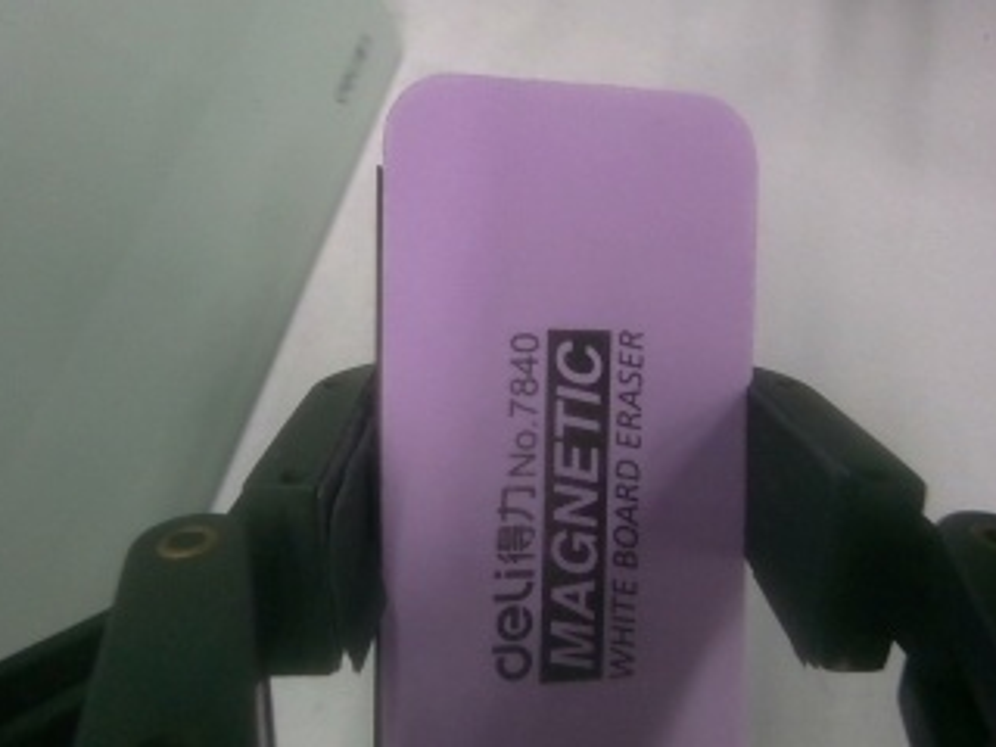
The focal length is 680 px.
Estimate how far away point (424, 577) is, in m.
0.076
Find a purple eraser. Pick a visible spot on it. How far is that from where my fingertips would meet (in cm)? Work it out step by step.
Where the fingertips would meet: pixel (546, 418), depth ~ 11.4 cm
Purple eraser: pixel (568, 272), depth ~ 7.8 cm
Ahead = object depth - fingertip depth = 7.8 - 11.4 = -3.6 cm
Right of the fingertips ~ 0.0 cm
Down from the fingertips ~ -1.9 cm
Distance = sqrt(ahead**2 + right**2 + down**2) = sqrt((-3.6)**2 + 0.0**2 + (-1.9)**2) = 4.1 cm
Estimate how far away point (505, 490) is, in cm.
7.7
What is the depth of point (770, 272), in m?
0.173
